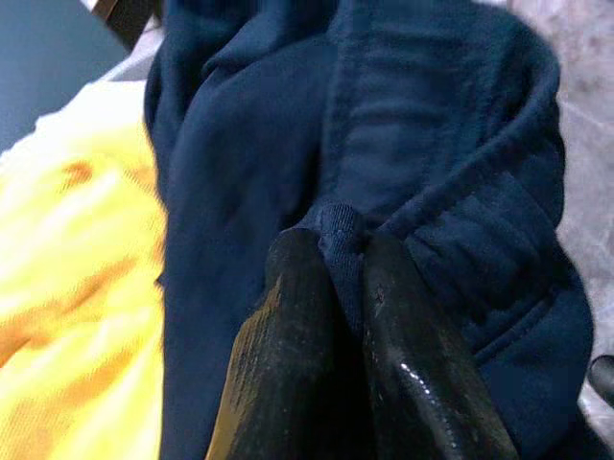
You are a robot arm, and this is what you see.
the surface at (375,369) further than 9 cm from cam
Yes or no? no
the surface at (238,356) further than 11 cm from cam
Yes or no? no
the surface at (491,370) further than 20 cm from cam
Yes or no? no
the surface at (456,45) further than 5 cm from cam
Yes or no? yes
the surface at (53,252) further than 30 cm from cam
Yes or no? no
